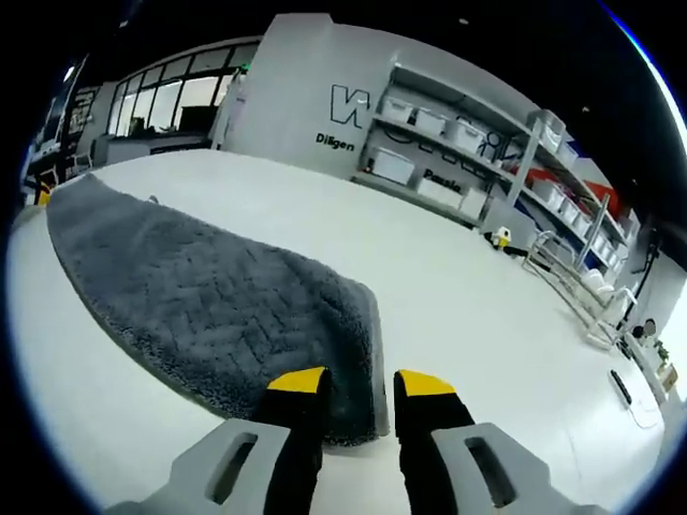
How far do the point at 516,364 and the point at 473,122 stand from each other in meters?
2.75

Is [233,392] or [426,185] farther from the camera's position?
[426,185]

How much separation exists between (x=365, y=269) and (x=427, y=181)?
1985 mm

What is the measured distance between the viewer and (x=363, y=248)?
333mm

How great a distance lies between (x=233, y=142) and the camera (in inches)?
85.38

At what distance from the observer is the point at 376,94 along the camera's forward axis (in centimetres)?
196.3

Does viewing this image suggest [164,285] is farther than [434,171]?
No

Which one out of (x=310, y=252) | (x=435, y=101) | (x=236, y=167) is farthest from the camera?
(x=435, y=101)

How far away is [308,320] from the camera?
0.493 ft

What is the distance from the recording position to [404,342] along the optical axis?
0.614 ft

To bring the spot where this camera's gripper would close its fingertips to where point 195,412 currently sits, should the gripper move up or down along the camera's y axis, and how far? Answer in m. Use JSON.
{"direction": "down", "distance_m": 0.022}

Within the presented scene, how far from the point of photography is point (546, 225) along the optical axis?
2309 mm

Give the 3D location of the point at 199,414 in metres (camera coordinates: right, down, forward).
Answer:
(-0.083, 0.078, 0.079)

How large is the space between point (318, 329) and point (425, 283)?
7.62 inches

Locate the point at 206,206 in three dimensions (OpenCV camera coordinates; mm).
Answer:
(-237, -97, 294)

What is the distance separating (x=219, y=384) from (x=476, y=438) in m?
0.12

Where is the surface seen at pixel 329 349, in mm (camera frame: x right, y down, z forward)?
(-17, 51, 135)

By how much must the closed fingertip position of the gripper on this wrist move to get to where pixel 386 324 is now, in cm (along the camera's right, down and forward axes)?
(1.7, -0.3, 7.4)

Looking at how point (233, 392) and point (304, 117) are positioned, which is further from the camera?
point (304, 117)

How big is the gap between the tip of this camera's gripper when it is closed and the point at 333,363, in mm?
25

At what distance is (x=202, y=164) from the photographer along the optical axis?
1.778ft

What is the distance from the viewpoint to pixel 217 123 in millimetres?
1752

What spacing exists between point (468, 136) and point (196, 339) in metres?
2.18

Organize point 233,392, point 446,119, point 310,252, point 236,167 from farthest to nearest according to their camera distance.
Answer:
point 446,119 > point 236,167 > point 310,252 > point 233,392

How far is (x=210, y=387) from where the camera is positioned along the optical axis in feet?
0.30

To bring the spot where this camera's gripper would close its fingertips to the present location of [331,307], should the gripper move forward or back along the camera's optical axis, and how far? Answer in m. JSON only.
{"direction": "forward", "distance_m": 0.029}

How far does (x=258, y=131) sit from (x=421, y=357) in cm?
285.4
